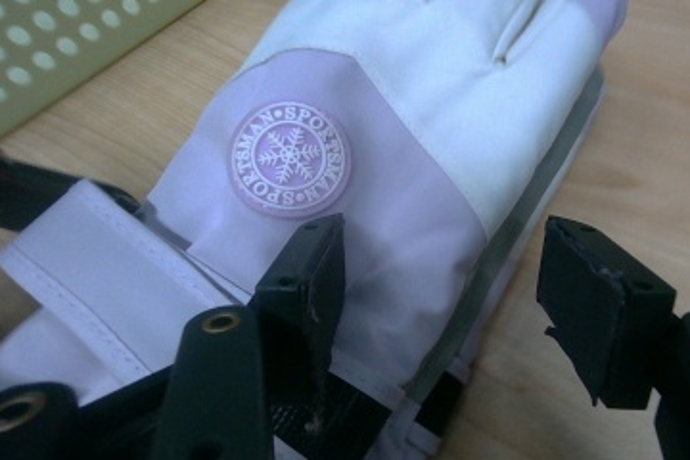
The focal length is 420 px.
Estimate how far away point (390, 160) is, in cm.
10.1
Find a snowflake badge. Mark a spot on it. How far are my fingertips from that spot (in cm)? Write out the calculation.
Where the fingertips would meet: pixel (434, 254), depth ≈ 11.2 cm
Snowflake badge: pixel (278, 186), depth ≈ 9.4 cm
Forward = object depth - fingertip depth = 9.4 - 11.2 = -1.8 cm
Right of the fingertips ≈ -3.7 cm
Down from the fingertips ≈ -1.6 cm
Distance = √(forward² + right² + down²) = √((-1.8)² + (-3.7)² + (-1.6)²) = 4.4 cm
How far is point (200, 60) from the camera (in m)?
0.255
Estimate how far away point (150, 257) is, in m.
0.086
